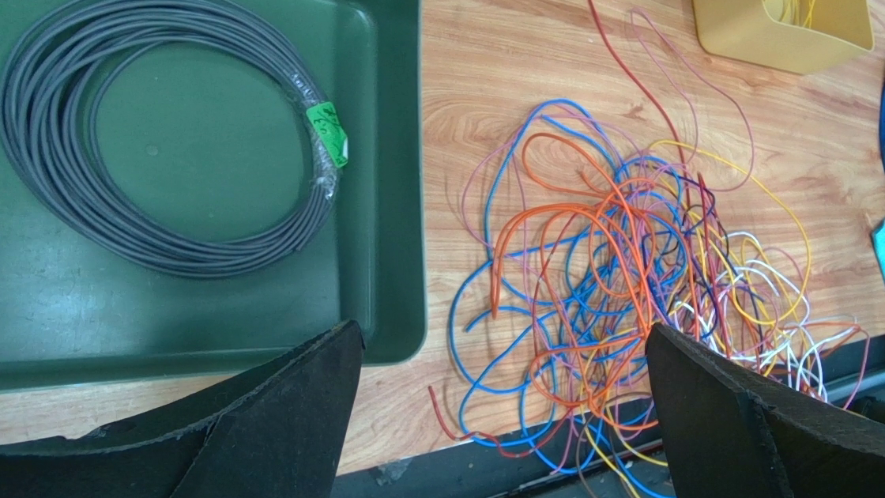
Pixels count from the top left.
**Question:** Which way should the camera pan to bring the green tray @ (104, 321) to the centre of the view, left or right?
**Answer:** left

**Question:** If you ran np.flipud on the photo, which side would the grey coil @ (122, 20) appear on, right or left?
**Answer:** left

